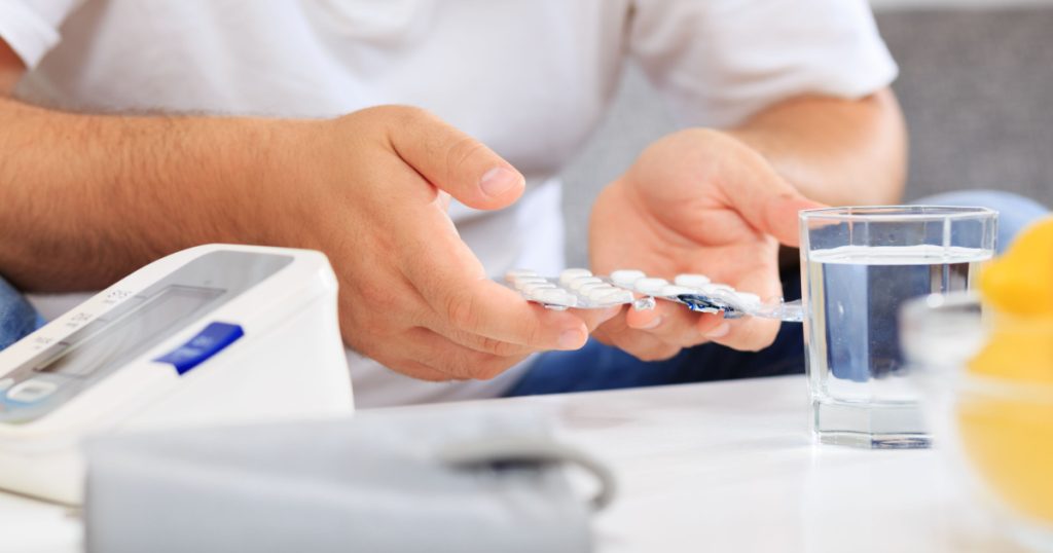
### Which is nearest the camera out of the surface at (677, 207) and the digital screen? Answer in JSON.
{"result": "digital screen"}

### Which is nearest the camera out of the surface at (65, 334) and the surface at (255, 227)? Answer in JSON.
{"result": "surface at (65, 334)"}

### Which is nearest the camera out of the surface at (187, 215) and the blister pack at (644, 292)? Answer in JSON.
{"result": "blister pack at (644, 292)"}

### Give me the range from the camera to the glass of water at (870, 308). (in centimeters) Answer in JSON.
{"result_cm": 62.1}

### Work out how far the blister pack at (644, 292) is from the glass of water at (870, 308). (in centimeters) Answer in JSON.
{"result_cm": 10.6}

